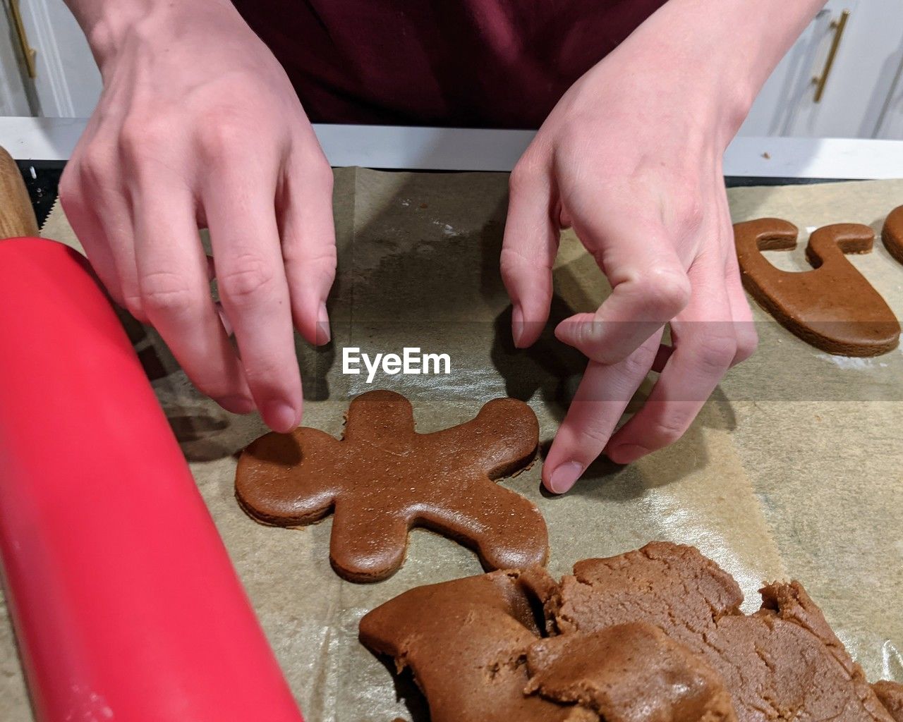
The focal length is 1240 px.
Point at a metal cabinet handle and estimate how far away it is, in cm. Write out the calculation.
Position in the image: (831, 55)
Endpoints: (815, 101), (845, 10)
Size in the image = √((845 − 815)² + (101 − 10)²) = 96 px
Real size ≈ 10.5 cm
Depth = focal length × real size / size in the image = 1240 × 10.5 / 96 = 135.6 cm
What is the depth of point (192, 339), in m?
0.69
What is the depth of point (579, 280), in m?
0.89
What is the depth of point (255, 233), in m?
0.66
